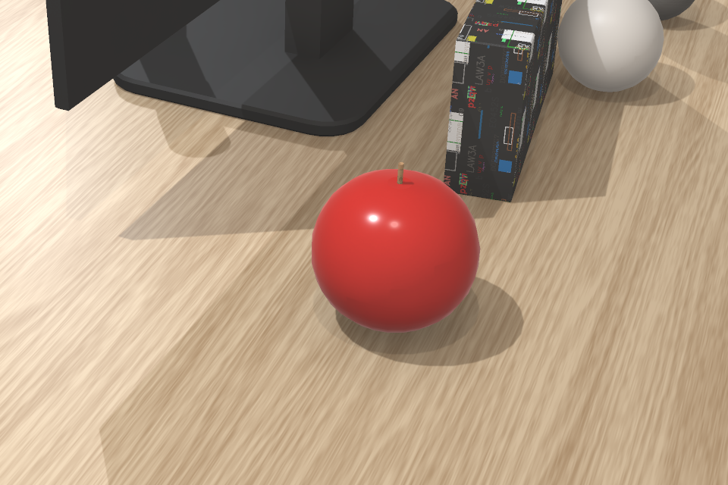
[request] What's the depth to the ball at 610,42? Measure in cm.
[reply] 83.8
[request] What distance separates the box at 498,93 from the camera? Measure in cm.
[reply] 72.4
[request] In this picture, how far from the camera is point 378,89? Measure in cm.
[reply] 84.7
